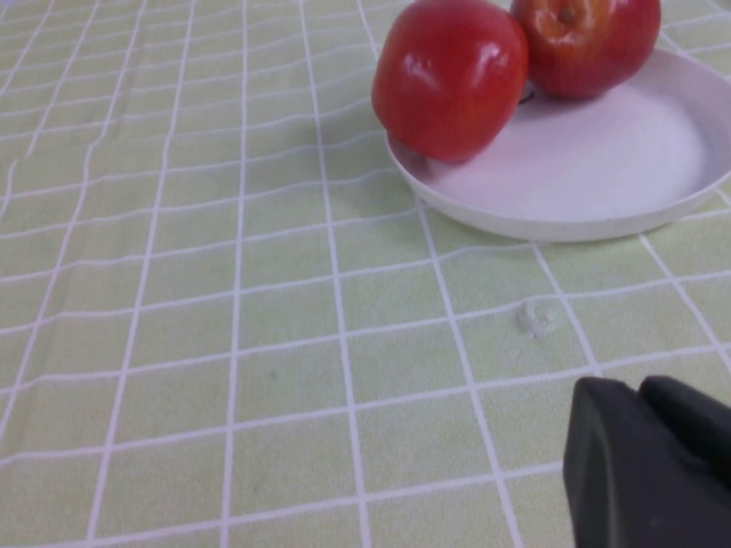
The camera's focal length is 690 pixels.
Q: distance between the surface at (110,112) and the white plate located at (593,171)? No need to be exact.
13 in

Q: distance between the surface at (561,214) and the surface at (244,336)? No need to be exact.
7 in

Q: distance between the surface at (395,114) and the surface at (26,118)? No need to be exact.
12 in

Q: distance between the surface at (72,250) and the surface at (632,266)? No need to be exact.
11 in

